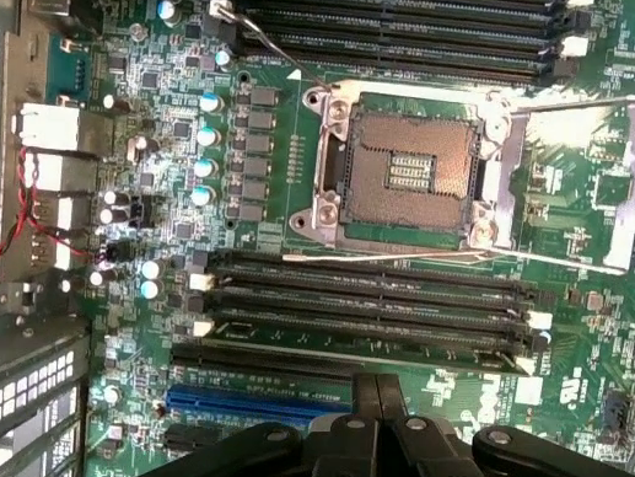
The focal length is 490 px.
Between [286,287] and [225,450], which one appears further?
[286,287]

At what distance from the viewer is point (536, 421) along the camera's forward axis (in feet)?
0.725

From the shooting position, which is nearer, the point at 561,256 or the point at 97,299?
the point at 561,256

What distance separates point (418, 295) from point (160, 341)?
124 mm

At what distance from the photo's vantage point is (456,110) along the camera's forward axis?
21.2 cm

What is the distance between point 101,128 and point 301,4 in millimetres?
103

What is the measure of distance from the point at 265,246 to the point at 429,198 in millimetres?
77

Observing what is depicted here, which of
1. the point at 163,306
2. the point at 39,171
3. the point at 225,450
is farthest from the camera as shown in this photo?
the point at 163,306

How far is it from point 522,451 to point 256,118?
0.169 meters

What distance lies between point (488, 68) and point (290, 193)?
0.338ft

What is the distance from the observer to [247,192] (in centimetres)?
21.8

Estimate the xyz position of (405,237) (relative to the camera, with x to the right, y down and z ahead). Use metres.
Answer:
(0.040, 0.000, 0.218)

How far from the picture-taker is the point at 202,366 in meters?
0.223

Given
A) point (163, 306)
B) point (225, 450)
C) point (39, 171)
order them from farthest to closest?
point (163, 306), point (39, 171), point (225, 450)

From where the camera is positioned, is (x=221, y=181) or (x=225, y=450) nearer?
(x=225, y=450)

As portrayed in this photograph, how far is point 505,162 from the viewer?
20.3cm

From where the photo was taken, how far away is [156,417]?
23.3 cm

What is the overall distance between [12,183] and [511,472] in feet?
0.677

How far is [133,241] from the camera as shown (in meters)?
0.230

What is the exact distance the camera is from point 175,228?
22.8cm

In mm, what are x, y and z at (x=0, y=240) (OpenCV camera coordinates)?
(-127, 1, 198)

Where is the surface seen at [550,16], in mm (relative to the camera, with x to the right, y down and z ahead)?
(100, -95, 202)

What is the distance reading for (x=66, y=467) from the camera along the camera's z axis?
22.9 centimetres
